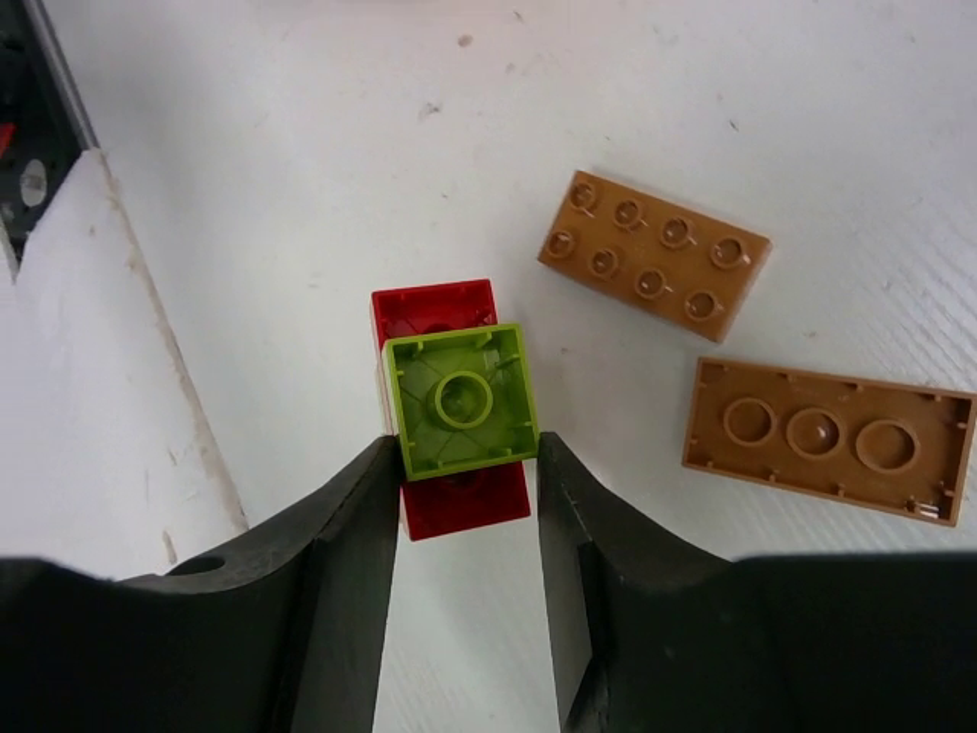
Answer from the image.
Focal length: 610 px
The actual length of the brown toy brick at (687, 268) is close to 63mm.
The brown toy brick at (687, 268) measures 31mm across.
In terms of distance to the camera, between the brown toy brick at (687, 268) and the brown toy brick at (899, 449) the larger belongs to the brown toy brick at (687, 268).
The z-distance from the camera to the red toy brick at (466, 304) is 163mm.
